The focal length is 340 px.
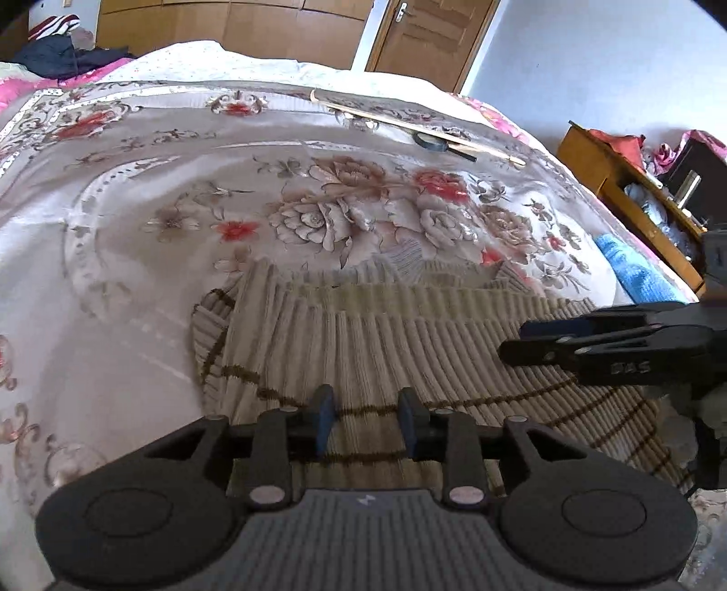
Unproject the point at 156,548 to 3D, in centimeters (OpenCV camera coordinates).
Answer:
(-3.6, 3.9, 3.9)

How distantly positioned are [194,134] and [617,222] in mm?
997

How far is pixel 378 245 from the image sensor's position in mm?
281

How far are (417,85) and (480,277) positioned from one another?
0.952 m

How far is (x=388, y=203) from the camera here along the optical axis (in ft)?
1.098

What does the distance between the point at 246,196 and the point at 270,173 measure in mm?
54

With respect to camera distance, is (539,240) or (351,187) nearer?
(351,187)

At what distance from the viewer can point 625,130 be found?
1305 mm

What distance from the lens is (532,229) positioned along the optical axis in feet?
1.380

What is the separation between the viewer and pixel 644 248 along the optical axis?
2.184ft

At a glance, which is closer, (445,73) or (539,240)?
(539,240)

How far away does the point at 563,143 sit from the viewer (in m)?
1.342

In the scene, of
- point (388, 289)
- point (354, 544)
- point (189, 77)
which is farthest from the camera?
point (189, 77)

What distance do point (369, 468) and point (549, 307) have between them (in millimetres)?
197

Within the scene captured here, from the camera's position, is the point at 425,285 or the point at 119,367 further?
the point at 425,285

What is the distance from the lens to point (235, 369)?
14.9 cm

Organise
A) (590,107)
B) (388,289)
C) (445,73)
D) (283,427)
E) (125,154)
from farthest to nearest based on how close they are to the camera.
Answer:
(445,73) > (590,107) > (125,154) > (388,289) > (283,427)

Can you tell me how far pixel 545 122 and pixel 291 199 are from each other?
2362 millimetres

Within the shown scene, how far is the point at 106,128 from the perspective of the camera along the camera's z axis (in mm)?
332

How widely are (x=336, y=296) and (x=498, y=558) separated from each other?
17.9 centimetres

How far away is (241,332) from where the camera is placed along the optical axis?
0.535ft

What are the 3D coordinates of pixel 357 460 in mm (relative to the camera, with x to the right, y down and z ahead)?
(-4, 63, 139)

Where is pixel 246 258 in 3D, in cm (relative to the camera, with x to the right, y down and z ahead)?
(-8.4, -4.0, 22.8)
